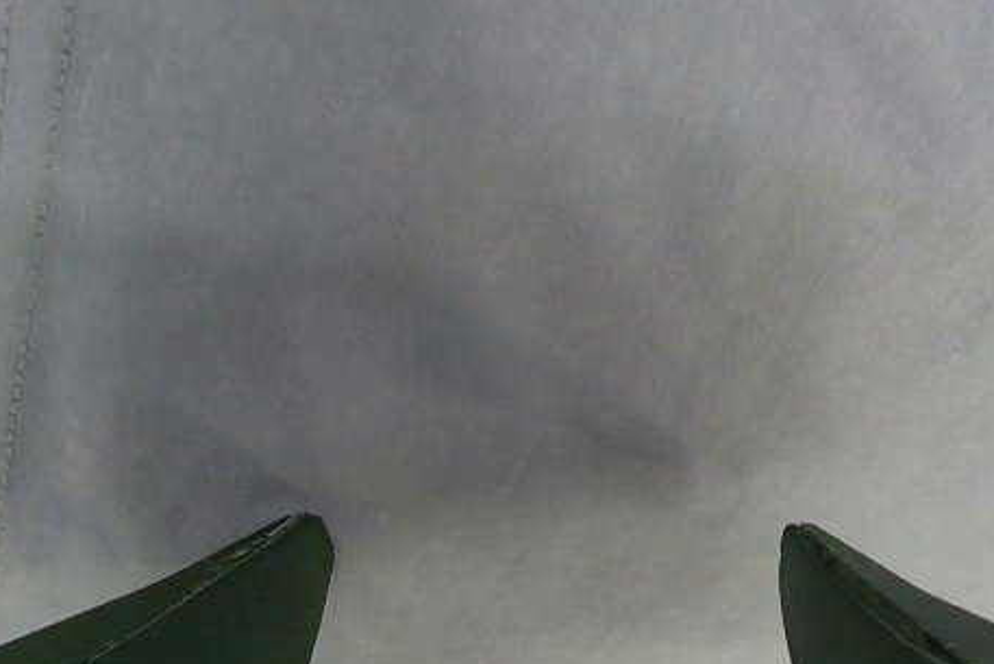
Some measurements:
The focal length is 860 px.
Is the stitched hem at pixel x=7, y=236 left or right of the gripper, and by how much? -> 74 mm left
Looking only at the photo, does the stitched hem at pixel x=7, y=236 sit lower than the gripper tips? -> no
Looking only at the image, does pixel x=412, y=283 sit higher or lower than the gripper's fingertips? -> higher
